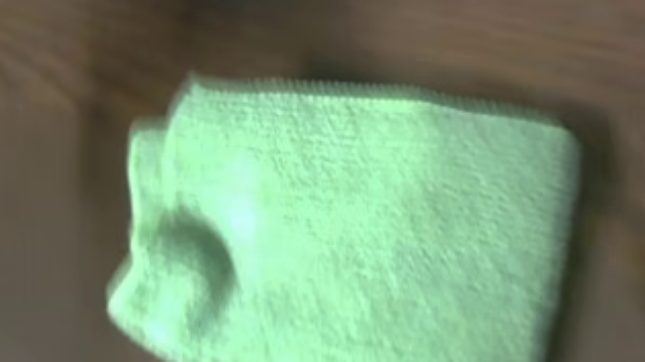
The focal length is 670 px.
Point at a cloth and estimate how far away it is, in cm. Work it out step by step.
Pixel: (342, 273)
Opposite edges: (134, 221), (558, 290)
Apparent span = √((558 - 134)² + (290 - 221)²) = 430 px
True span ≈ 15.3 cm
Depth = focal length × true span / apparent span = 670 × 15.3 / 430 = 23.8 cm
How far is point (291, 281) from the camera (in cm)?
22.7
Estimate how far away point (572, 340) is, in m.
0.221
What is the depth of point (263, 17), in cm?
32.4
